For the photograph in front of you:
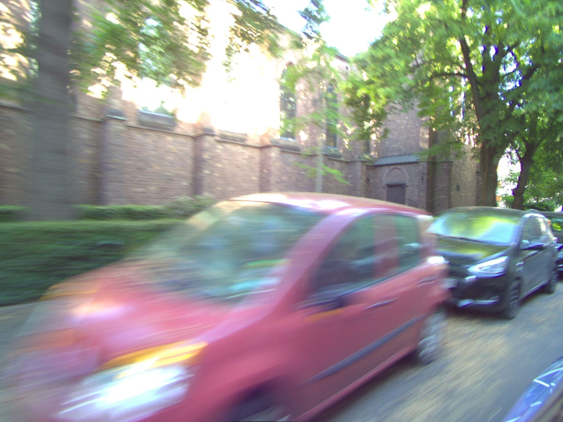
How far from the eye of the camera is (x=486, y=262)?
16.6 feet

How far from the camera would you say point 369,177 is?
31.1m

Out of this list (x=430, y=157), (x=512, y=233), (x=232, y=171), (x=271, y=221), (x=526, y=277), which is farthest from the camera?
(x=430, y=157)

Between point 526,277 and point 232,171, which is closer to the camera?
point 526,277

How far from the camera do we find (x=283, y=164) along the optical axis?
24216 mm

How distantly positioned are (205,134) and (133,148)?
12.4 feet

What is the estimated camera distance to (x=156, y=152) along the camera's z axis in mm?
17952

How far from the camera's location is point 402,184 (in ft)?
99.5

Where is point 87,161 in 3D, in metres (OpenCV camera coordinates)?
(-9.01, -2.23, 15.75)

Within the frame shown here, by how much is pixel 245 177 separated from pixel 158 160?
227 inches

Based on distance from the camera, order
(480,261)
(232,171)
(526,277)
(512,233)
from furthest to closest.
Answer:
(232,171) > (526,277) > (512,233) > (480,261)

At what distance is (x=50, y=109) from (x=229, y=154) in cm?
1581

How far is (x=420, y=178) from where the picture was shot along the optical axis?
94.4ft

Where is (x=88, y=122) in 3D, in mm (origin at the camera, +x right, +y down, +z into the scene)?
(-8975, -3939, 15715)

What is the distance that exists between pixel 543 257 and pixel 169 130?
55.2 feet

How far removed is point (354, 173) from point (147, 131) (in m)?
17.2

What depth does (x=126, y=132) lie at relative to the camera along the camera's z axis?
1686cm

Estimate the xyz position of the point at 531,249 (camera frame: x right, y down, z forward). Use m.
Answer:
(3.80, 0.56, 5.54)

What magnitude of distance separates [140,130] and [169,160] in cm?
206

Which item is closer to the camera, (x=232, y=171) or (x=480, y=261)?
(x=480, y=261)

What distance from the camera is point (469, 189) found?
1341 inches

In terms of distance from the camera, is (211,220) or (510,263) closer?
(211,220)

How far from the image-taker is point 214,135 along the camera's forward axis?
799 inches
